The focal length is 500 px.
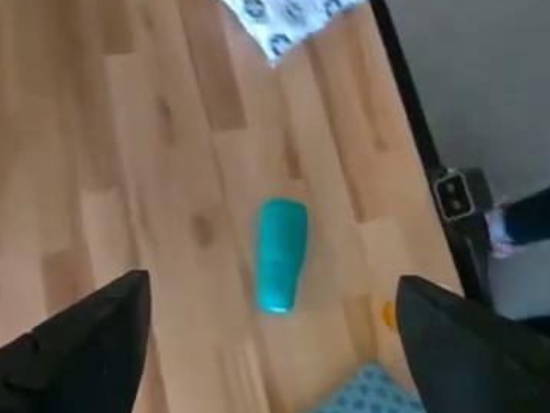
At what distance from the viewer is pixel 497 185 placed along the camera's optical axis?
1.661 m

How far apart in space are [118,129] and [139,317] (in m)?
0.423

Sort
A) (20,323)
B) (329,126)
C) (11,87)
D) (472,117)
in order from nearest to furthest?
(20,323), (11,87), (329,126), (472,117)

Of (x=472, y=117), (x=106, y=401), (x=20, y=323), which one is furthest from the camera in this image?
(x=472, y=117)

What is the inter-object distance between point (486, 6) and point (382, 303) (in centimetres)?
174.1

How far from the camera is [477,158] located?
167.2 cm

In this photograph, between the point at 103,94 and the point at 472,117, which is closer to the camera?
the point at 103,94

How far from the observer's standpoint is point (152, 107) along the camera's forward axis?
1.641 ft

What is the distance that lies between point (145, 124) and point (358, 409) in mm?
334

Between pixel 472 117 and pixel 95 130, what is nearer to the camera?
pixel 95 130

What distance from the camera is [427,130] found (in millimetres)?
577

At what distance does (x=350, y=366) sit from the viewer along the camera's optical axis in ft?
1.567

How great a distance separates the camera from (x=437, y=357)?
0.299 ft

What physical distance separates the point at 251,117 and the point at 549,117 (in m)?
1.624

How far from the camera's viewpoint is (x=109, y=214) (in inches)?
18.09

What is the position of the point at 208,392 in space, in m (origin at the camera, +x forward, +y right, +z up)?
(0.438, -0.060, -0.167)

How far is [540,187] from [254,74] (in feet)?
4.824

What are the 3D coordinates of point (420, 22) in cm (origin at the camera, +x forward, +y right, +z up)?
(178.3, 50.7, 64.5)

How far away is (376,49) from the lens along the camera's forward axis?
0.588 m

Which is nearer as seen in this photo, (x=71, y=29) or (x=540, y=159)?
(x=71, y=29)

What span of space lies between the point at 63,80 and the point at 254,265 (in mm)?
267

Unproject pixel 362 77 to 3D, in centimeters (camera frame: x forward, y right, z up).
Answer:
(57.3, 9.8, 14.6)

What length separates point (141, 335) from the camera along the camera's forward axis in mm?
98
